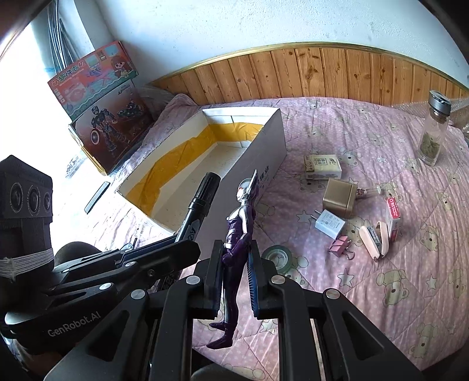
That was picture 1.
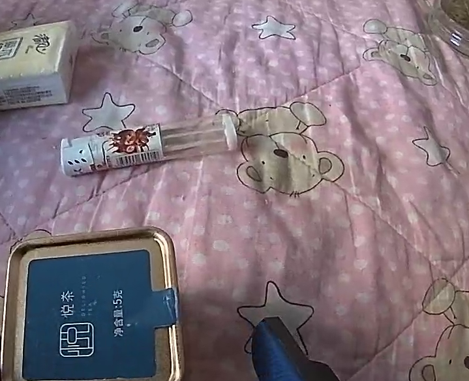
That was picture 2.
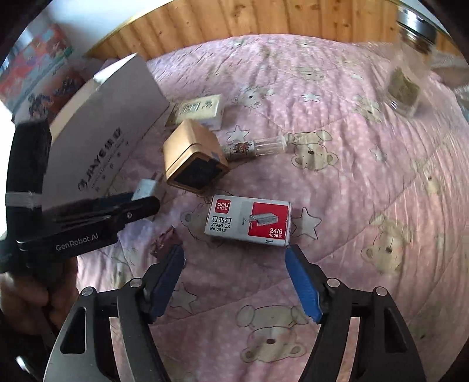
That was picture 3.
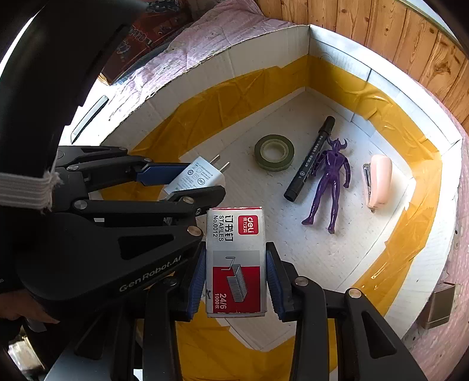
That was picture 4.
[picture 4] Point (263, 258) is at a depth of 106 mm.
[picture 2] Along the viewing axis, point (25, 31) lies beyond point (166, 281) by 104 mm.
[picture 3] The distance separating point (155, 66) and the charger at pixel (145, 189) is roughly 516 mm.
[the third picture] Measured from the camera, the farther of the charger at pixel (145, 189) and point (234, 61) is point (234, 61).
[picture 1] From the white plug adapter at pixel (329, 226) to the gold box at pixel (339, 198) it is 47 mm.
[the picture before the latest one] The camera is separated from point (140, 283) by 72 mm.
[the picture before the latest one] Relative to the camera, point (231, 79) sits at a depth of 277 mm.
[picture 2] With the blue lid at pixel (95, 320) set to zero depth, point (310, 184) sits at 87 mm.
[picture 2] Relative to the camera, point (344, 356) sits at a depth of 139 mm.
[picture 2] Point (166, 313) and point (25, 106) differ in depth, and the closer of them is point (166, 313).
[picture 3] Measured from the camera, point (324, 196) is 157 mm away.
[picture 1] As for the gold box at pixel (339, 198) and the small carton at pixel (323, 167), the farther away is the small carton.
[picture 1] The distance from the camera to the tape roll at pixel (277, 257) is 266 mm.
